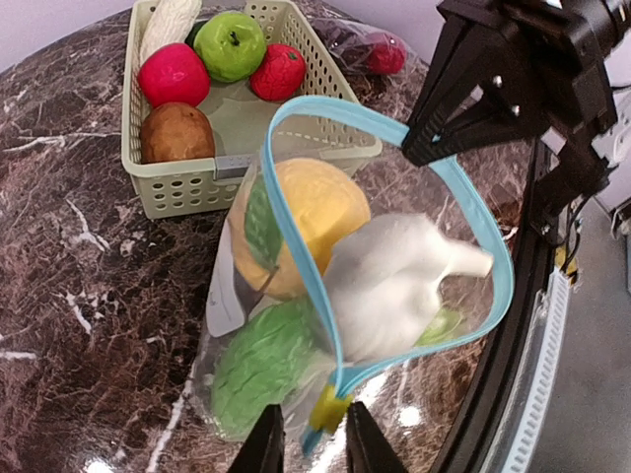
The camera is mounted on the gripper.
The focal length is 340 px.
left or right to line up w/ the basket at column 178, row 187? left
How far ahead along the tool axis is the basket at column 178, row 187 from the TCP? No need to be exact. 17 cm
